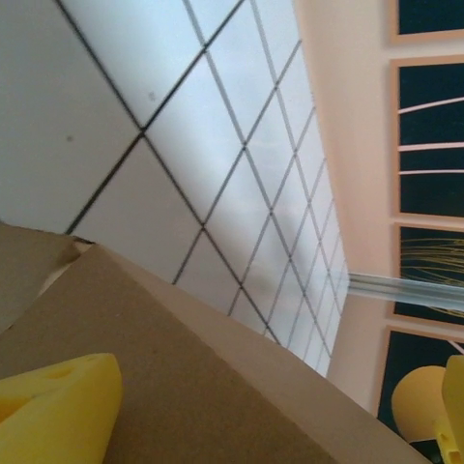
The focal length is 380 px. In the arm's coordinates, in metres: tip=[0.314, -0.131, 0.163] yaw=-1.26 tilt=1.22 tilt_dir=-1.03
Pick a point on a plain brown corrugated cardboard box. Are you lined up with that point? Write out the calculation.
Plain brown corrugated cardboard box: pixel (216, 393)
Where the gripper would land if lowered vertically: (204, 355)
Gap right in the image ≈ -0.004 m
Gap up in the image ≈ -0.007 m
Image right, in the arm's axes = (cos(yaw), sin(yaw)) = (cos(-1.26), sin(-1.26)) = (0.306, -0.952)
Image up, in the arm's axes = (-sin(yaw), cos(yaw)) = (0.952, 0.306)
Move = gap right × image right + gap up × image up = -0.004 × (0.306, -0.952) + (-0.007) × (0.952, 0.306) = (-0.008, 0.002) m
Target = tip + move = (0.314, -0.131) + (-0.008, 0.002) = (0.306, -0.129) m
Distance to move = √((-0.008)² + 0.002²) = 0.008 m
Lined up (within 0.02 m)? 0.008 < 0.02, so yes
